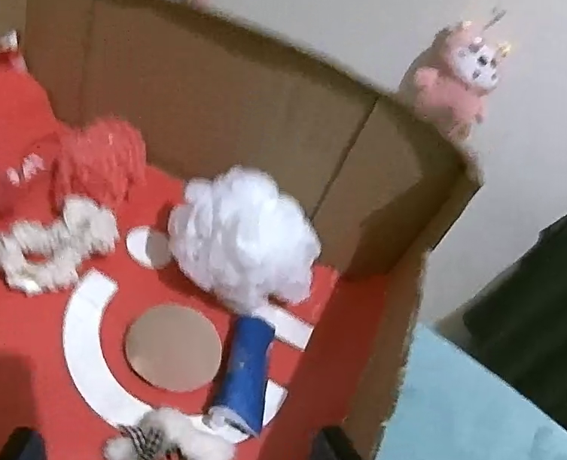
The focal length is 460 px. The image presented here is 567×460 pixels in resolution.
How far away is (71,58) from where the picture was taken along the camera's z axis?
0.33 metres

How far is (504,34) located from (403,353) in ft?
3.15

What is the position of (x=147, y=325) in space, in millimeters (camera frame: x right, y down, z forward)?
(-74, 52, 241)

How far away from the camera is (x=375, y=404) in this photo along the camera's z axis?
0.660 feet

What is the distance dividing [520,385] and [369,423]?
85.2 centimetres

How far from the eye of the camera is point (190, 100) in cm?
31.7

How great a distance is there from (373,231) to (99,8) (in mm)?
254

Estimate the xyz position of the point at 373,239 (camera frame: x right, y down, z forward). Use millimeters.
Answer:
(64, 5, 325)

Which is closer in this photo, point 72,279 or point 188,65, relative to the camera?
point 72,279

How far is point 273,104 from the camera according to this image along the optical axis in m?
0.30

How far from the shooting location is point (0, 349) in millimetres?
199

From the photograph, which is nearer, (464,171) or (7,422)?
(7,422)

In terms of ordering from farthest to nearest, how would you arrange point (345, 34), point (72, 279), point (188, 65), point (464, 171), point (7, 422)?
1. point (345, 34)
2. point (188, 65)
3. point (464, 171)
4. point (72, 279)
5. point (7, 422)

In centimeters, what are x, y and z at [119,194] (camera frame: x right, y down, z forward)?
(-10.4, -2.5, 28.4)

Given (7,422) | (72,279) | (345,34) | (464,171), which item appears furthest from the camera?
(345,34)

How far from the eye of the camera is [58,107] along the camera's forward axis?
35.3cm

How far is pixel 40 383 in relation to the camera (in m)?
0.20

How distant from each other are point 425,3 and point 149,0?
2.762 feet

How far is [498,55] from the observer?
34.72 inches

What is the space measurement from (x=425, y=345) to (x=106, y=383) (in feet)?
0.79

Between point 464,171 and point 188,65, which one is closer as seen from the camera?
point 464,171

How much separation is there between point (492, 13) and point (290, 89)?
0.85 meters

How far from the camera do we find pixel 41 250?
0.793 ft
